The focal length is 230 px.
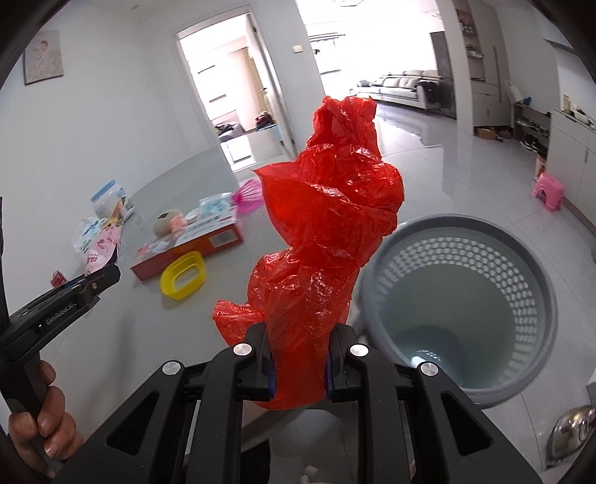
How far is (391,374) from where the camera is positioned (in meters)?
0.06

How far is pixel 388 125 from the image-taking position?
3.05 metres

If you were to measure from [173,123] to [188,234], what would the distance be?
214.8cm

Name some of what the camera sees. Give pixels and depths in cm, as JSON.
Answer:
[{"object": "grey perforated trash basket", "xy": [457, 290], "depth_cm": 32.7}, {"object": "yellow lid", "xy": [182, 276], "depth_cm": 30.9}, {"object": "crumpled red plastic bag", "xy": [327, 230], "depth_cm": 8.9}]

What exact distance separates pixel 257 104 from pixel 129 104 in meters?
4.75

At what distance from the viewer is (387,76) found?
4.38 m

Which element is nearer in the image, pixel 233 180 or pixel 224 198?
pixel 224 198

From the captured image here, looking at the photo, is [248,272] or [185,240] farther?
[185,240]

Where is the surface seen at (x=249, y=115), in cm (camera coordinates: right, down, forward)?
(-131.8, -362.9, 511.9)

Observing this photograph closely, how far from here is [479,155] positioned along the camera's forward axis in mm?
1791

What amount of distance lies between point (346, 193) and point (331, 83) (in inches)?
272.26

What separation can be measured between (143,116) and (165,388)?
212.5 cm

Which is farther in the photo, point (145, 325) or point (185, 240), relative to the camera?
point (185, 240)

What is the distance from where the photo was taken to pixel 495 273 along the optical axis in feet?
0.85

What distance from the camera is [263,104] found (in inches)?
196.31

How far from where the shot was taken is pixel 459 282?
0.32m

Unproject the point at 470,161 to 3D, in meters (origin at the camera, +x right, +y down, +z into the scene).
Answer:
(1.783, -0.970, 1.748)

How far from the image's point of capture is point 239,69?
4.31m
